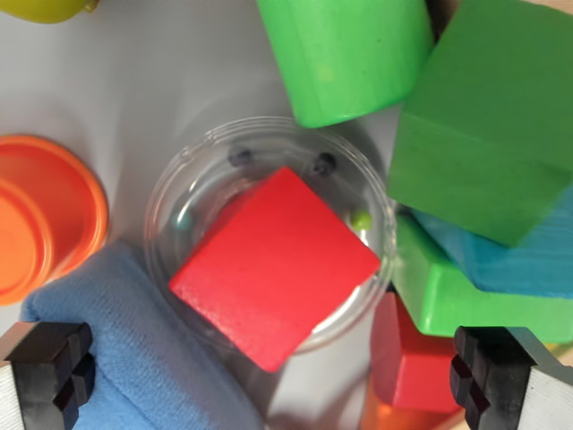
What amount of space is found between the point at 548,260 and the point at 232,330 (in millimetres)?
85

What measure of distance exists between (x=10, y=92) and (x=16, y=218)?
4.7cm

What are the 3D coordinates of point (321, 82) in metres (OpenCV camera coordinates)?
(0.007, -0.033, 0.112)

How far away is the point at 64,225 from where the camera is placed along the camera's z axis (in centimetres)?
13.9

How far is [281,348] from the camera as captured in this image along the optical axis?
5.27 inches

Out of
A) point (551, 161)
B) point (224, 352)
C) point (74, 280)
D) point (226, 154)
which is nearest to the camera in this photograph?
point (551, 161)

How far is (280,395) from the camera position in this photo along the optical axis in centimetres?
18.3

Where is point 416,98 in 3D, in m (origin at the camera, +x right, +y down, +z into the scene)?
(0.024, -0.023, 0.090)

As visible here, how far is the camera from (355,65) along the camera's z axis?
0.109 meters

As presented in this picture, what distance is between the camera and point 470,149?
0.290ft

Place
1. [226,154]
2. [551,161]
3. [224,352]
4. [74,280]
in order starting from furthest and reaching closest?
[224,352] > [226,154] > [74,280] > [551,161]

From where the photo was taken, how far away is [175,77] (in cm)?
14.6

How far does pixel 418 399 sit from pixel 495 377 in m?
0.058

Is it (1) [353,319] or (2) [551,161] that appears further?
(1) [353,319]

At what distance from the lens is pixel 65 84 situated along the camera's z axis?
145mm

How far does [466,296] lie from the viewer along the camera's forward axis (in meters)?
0.122

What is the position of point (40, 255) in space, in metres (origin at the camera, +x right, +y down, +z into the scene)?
(-0.073, 0.011, 0.131)

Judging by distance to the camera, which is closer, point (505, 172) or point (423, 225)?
point (505, 172)

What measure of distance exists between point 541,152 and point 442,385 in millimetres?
88

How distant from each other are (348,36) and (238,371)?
13.1 cm

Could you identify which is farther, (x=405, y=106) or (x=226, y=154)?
(x=226, y=154)

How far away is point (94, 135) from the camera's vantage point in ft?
0.493

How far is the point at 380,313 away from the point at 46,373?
10.9 centimetres
